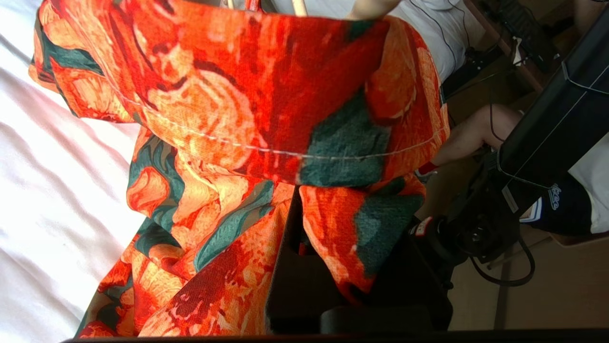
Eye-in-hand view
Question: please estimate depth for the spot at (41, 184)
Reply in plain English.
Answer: Relative to the camera, the spot at (41, 184) sits at a depth of 31.1 cm.

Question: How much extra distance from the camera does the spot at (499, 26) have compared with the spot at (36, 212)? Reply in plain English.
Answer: The depth of the spot at (499, 26) exceeds that of the spot at (36, 212) by 53.9 cm.

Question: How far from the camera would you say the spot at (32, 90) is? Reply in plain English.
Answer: As far as I can tell, the spot at (32, 90) is 34.4 cm from the camera.

